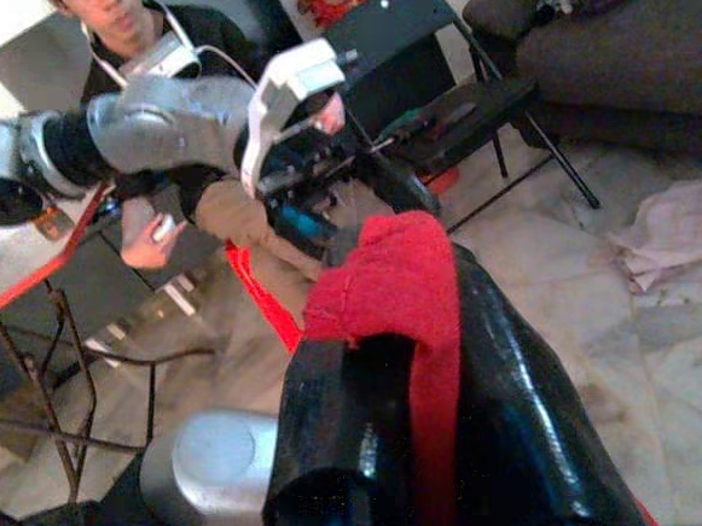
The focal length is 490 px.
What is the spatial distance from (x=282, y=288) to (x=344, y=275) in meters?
0.973

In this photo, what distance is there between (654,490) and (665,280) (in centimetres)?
42.7

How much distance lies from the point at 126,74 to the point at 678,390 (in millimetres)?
1210

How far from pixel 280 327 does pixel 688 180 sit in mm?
1046

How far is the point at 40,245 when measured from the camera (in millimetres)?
1047

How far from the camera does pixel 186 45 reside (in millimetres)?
995

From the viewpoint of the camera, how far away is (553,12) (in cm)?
131.4

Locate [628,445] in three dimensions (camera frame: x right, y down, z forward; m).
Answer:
(0.477, 0.314, 0.832)

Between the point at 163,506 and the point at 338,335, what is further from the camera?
the point at 163,506

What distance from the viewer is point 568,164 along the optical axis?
4.074 feet

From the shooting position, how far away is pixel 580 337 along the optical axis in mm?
1008

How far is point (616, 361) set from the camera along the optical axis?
3.072 feet

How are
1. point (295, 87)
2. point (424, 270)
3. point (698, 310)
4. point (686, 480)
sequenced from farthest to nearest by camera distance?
1. point (698, 310)
2. point (686, 480)
3. point (295, 87)
4. point (424, 270)

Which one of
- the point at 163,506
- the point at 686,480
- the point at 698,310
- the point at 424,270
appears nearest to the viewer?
the point at 424,270

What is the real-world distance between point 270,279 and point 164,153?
68.1cm

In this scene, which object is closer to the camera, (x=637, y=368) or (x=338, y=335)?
(x=338, y=335)

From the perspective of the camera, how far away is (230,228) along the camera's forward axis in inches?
42.14

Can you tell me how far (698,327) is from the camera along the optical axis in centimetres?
90.3

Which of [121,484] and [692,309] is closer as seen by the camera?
[121,484]

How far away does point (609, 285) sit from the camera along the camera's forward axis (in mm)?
1056

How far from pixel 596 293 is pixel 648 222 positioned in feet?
0.644

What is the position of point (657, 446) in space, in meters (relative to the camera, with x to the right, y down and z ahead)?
(0.515, 0.309, 0.812)

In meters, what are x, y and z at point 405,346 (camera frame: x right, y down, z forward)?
(0.007, 0.011, 0.064)
